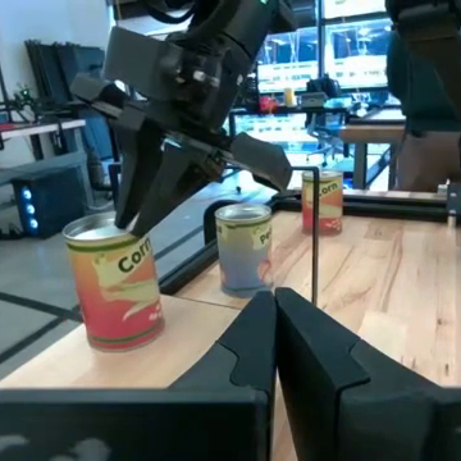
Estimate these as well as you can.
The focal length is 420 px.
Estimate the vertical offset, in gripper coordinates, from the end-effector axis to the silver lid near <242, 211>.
3.5 in down.
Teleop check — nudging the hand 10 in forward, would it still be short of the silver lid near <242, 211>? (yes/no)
Yes.
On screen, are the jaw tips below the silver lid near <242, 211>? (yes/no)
Yes.
